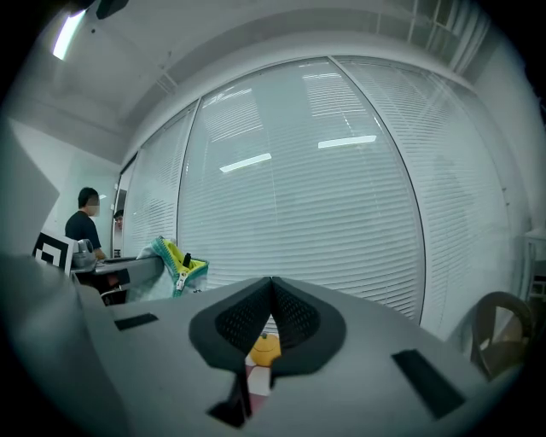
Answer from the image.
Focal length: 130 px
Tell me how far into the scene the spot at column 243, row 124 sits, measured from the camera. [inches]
23.2
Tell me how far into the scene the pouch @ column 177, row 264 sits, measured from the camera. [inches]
6.4
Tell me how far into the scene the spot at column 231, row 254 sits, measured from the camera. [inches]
19.9
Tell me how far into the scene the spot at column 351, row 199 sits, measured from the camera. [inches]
15.9
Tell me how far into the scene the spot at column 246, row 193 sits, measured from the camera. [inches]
20.6
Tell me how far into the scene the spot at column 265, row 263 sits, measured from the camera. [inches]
18.2
